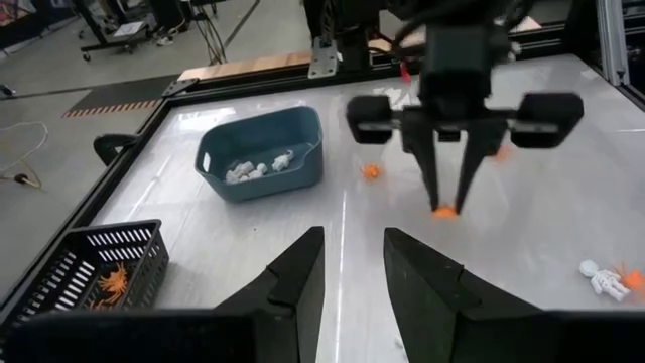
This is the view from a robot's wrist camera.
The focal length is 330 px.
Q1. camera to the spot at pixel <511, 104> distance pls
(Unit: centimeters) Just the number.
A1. 45

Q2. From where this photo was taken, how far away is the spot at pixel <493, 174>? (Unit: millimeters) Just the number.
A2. 364

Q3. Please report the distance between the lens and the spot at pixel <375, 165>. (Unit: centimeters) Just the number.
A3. 40

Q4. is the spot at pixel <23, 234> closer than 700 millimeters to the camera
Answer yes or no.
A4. no

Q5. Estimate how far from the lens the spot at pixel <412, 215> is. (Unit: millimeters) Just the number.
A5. 343

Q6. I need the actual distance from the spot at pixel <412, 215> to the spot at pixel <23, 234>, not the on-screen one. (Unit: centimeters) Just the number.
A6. 220

